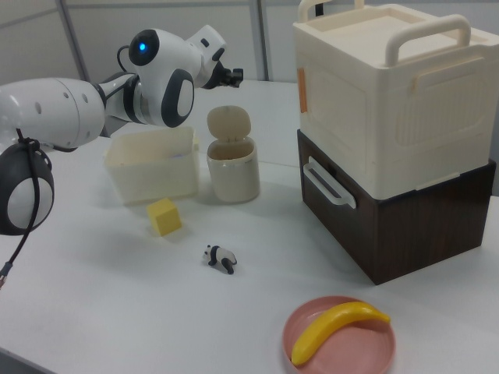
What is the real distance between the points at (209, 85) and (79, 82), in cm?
37.0
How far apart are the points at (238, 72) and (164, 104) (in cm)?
25.3
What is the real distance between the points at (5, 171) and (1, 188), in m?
0.024
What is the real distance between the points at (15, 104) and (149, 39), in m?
0.311
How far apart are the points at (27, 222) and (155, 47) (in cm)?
40.8
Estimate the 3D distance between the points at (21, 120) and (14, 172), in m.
0.086
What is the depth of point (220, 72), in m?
1.040
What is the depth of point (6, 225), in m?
0.579
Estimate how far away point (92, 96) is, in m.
0.719
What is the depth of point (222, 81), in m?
1.086
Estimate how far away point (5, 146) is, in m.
0.609
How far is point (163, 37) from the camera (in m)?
0.864
